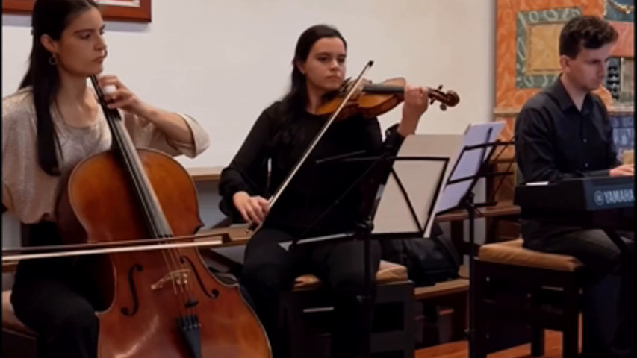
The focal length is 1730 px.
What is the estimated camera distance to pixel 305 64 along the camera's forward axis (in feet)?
16.4

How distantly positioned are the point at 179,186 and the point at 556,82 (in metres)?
1.95

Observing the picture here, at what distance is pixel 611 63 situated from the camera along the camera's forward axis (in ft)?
24.5

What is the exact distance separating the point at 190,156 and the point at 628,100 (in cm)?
361

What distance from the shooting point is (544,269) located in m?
5.11

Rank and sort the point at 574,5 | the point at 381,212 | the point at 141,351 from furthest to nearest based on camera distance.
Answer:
the point at 574,5 > the point at 381,212 > the point at 141,351

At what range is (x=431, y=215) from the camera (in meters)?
4.29

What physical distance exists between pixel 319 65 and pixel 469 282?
1.48 m

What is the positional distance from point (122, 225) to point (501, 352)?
2.73 meters

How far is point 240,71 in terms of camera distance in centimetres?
635

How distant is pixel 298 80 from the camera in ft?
16.6

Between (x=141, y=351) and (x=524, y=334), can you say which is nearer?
(x=141, y=351)

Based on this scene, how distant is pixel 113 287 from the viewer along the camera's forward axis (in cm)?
342

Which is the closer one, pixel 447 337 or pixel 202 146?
pixel 202 146

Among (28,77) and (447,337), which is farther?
(447,337)

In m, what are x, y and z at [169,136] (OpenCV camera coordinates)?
(-0.36, -0.10, 4.18)

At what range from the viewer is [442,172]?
420 centimetres

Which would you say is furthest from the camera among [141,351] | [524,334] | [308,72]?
[524,334]

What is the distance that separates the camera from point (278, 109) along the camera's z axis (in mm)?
5004

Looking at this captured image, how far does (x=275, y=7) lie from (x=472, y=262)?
1.56m

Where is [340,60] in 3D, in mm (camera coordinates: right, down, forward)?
(62, -342, 4961)

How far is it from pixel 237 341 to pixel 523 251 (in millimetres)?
1846

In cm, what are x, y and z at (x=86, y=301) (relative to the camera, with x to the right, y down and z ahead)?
(-47, 25, 354)
